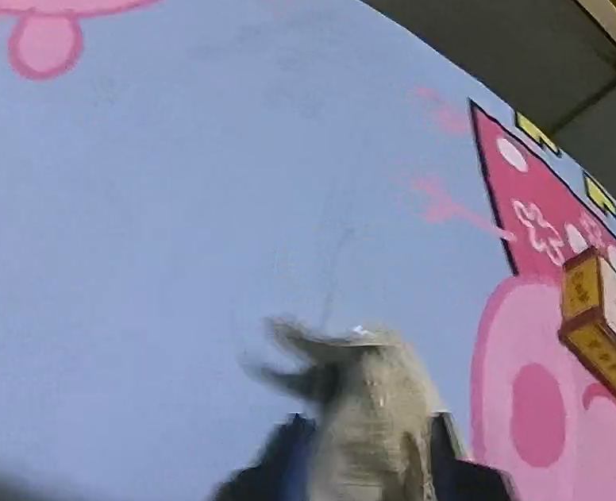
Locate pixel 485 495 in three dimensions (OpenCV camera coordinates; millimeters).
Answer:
(34, 48, 83)

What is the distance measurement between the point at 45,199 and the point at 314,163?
0.10 metres

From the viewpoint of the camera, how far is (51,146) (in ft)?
0.43

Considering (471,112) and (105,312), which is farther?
(471,112)

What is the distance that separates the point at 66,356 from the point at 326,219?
102 millimetres

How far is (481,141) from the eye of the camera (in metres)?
0.28

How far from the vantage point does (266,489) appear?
8.8cm

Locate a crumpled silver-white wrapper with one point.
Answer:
[376,457]

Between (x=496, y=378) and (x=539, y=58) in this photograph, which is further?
(x=539, y=58)

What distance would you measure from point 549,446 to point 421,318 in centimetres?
8.4

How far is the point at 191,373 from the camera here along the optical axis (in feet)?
0.40

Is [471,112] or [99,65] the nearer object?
[99,65]

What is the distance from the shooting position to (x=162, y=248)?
13.7 centimetres

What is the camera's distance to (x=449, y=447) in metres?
0.10

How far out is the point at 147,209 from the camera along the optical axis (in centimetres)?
14.0

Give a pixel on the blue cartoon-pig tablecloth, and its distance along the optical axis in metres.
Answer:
[59,235], 0.122 metres

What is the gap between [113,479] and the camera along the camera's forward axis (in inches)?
3.91

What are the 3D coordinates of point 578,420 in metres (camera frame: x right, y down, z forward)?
(0.129, 0.080, 0.197)

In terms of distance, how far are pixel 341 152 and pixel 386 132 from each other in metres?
0.04
